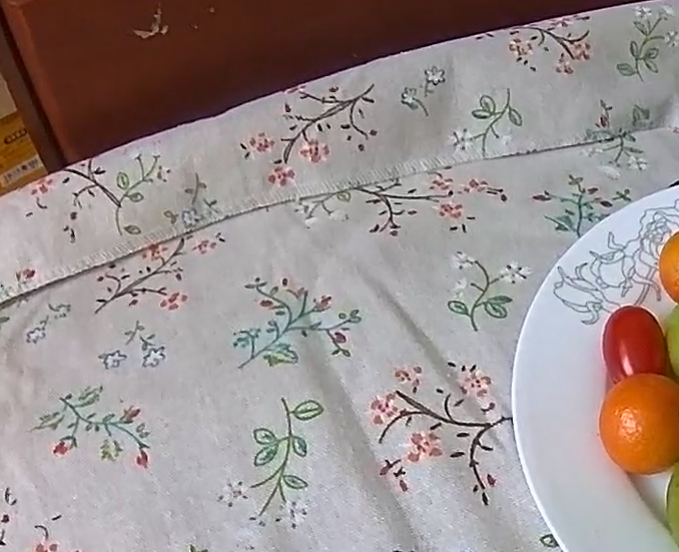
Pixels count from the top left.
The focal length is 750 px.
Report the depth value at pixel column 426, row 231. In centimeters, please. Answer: I'd say 30.5 cm.
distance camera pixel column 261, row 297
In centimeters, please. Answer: 29.4 cm or so.
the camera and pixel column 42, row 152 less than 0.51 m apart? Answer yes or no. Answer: Yes.
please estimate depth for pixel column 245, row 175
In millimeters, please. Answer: Its depth is about 328 mm.
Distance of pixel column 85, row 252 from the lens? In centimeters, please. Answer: Somewhere near 32.4 cm.
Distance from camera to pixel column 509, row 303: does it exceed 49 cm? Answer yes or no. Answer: No.
